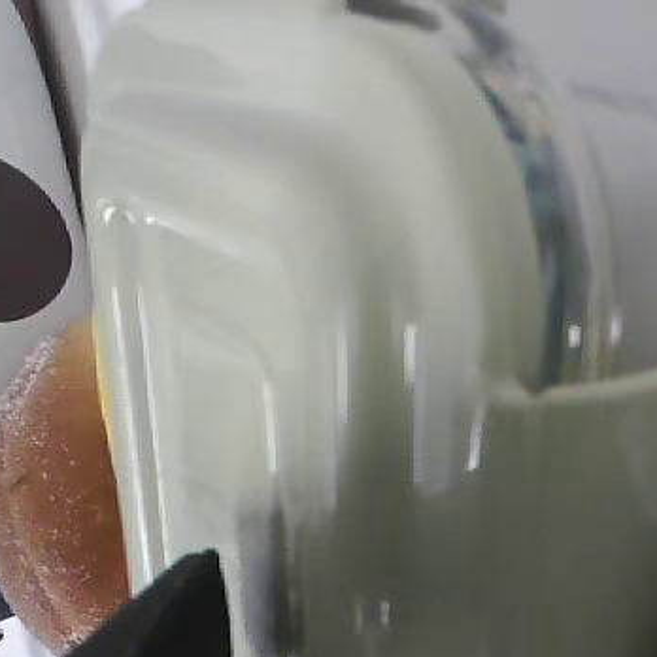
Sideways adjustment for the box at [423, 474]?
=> From here, 3 millimetres to the left.
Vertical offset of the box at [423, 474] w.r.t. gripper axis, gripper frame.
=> Shift 30 millimetres up to line up.
